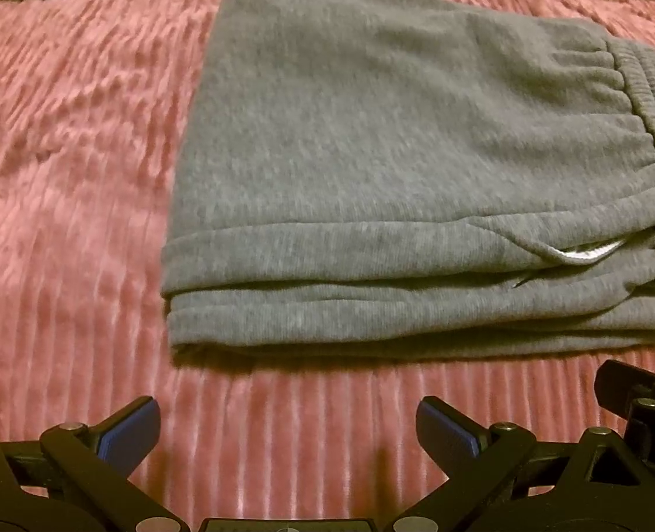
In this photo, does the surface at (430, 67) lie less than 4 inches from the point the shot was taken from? No
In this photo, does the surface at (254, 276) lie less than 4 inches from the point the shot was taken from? No
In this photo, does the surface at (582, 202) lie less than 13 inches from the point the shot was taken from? Yes
